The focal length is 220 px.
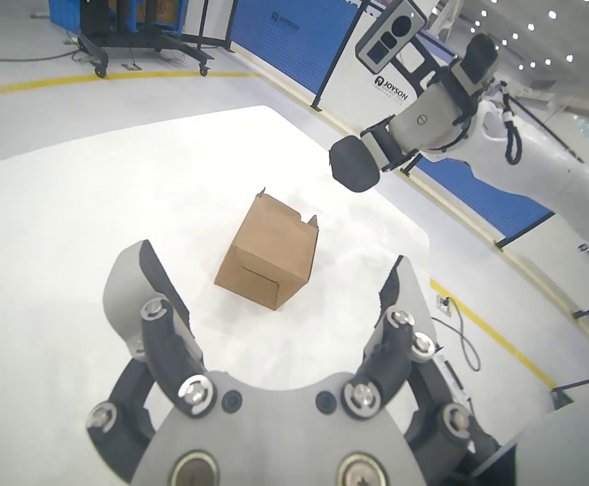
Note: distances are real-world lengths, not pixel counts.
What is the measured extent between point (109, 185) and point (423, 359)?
1.121 ft

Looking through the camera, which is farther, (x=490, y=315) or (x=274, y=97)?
(x=274, y=97)

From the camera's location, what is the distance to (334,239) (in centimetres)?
39.7

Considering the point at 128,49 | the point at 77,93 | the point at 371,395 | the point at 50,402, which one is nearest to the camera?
the point at 371,395

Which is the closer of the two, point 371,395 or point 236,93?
point 371,395

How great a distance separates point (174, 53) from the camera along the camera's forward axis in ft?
7.148

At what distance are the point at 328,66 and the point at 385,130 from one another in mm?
3105

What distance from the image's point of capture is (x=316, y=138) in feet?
7.504

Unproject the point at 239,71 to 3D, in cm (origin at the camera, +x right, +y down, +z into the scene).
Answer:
(-51.6, -216.9, 262.4)

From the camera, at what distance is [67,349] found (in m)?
0.159

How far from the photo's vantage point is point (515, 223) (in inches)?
95.86

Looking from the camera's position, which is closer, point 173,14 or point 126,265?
point 126,265

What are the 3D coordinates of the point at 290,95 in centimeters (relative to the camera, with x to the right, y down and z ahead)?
(11.5, -199.5, 283.8)

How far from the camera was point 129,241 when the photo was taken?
0.233 meters

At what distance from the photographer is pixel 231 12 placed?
2668 mm

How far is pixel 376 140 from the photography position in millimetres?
215

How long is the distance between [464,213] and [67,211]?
11.802 feet

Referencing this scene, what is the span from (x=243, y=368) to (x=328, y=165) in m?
0.505

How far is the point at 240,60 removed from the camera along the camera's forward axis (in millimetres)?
2929

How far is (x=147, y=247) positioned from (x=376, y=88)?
10.183 ft

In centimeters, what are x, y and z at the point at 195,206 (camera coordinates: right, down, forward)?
(-11.9, -5.6, 30.3)

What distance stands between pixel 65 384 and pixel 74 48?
2.643 meters

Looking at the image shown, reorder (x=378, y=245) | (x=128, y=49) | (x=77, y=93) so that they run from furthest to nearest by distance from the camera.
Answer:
(x=128, y=49) > (x=77, y=93) > (x=378, y=245)
